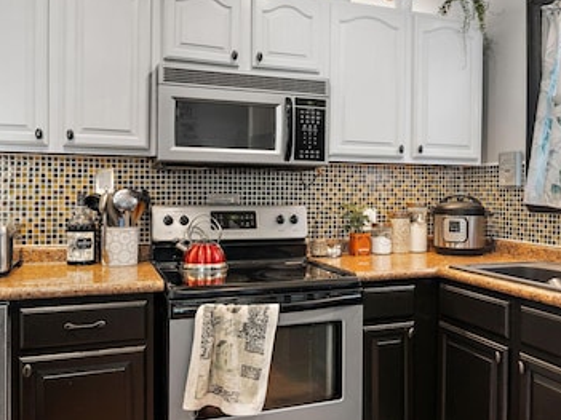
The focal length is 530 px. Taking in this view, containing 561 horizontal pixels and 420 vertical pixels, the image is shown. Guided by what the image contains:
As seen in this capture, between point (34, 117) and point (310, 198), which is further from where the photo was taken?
point (310, 198)

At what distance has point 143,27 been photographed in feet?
7.49

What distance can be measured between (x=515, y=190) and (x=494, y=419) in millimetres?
1300

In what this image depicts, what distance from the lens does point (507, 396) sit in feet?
6.54

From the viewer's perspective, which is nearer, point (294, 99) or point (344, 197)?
point (294, 99)

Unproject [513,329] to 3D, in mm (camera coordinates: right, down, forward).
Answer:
(858, 440, 1947)

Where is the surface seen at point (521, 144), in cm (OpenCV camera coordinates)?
(129, -35, 279)

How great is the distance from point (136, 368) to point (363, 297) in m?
0.93

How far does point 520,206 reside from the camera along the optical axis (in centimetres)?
283

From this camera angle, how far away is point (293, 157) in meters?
2.41

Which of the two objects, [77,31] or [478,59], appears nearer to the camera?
[77,31]

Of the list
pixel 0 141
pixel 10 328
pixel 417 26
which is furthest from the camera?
pixel 417 26

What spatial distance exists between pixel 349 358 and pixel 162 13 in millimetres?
1660

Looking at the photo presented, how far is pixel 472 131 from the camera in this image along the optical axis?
290cm

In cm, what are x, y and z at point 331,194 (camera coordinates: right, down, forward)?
(29, -9, 294)

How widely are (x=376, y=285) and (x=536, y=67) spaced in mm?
1463

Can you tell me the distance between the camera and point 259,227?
105 inches

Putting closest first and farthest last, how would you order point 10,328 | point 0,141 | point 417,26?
point 10,328, point 0,141, point 417,26

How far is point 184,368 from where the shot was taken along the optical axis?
6.22 feet

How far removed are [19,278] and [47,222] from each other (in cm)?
50

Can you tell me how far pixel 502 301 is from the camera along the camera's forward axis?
2.00 m

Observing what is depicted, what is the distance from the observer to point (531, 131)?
107 inches

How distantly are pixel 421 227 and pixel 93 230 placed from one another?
1727 millimetres
